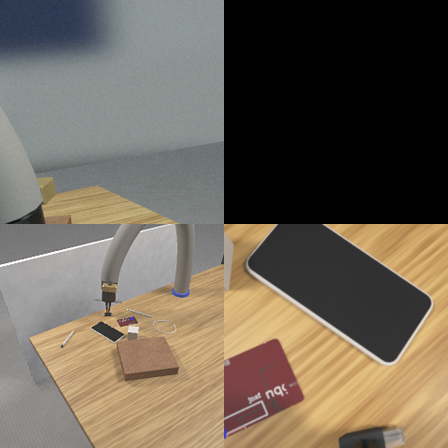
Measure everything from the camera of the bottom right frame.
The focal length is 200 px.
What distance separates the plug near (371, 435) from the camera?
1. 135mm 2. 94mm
1
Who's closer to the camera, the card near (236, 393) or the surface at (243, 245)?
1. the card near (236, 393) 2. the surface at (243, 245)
1
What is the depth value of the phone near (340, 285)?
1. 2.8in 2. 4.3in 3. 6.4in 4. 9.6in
3
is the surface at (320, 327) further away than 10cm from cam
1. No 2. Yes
2
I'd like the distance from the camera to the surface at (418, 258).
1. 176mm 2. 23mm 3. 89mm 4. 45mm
1
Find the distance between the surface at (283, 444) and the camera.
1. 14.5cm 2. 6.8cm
1
